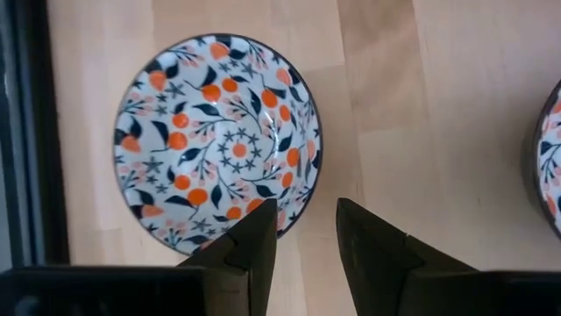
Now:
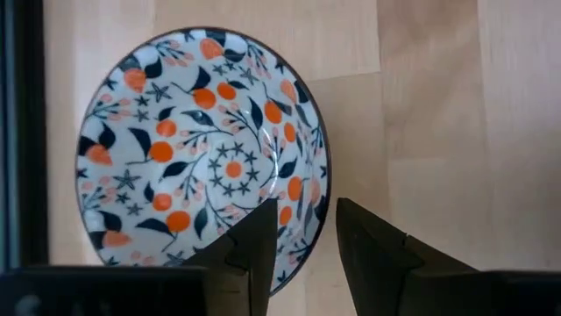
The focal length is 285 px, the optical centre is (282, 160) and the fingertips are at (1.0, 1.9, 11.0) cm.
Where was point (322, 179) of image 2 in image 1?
[316, 138]
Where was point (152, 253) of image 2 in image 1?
[181, 220]
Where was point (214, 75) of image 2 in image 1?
[220, 72]
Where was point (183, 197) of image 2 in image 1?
[199, 177]
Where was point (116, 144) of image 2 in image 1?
[142, 135]
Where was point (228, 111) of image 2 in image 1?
[231, 102]
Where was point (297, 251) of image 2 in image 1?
[302, 195]
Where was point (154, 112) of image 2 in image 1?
[171, 107]
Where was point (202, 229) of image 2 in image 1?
[218, 201]
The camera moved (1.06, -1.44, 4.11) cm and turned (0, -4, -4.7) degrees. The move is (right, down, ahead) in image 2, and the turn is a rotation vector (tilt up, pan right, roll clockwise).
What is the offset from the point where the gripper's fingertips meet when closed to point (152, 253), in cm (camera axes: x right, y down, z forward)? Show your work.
Same point in image 1: (181, 220)
Lens distortion: small
Without the rotation = (181, 220) rotated by (0, 4, 4.7) degrees = (198, 211)
Shift in x = 198 - 152 = 46 px
Pixels from centre = 198 - 282 = -84 px
Depth = (focal length * move right - pixels from centre * move ahead) / shift = (285 * 1.06 - (-84) * 4.11) / 46 = (302.1 - (-345.24)) / 46 = 647.34 / 46 = 14.1 cm
Right of the camera = (x - centre x) * depth / focal length = (152 - 282) * 14.1 / 285 = -6.4 cm
Down from the camera = (y - centre y) * depth / focal length = (253 - 160) * 14.1 / 285 = 4.6 cm
From the fingertips = (right, down, depth) - fingertips = (-6.4, 4.6, 14.1) - (1.0, 1.9, 11.0) = (-7.4, 2.7, 3.1) cm
Is that point where the fingertips would close? no
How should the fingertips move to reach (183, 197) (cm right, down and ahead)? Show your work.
Same point in image 1: (199, 177)
Lens distortion: small
Without the rotation = (199, 177) rotated by (0, 4, 4.7) degrees = (219, 171)
Shift in x = 219 - 183 = 36 px
Pixels from centre = 219 - 282 = -63 px
Depth = (focal length * move right - pixels from centre * move ahead) / shift = (285 * 1.06 - (-63) * 4.11) / 36 = (302.1 - (-258.93)) / 36 = 561.03 / 36 = 15.6 cm
Right of the camera = (x - centre x) * depth / focal length = (183 - 282) * 15.6 / 285 = -5.4 cm
Down from the camera = (y - centre y) * depth / focal length = (197 - 160) * 15.6 / 285 = 2.0 cm
From the fingertips = (right, down, depth) - fingertips = (-5.4, 2.0, 15.6) - (1.0, 1.9, 11.0) = (-6.4, 0.1, 4.6) cm
Is that point where the fingertips would close? no
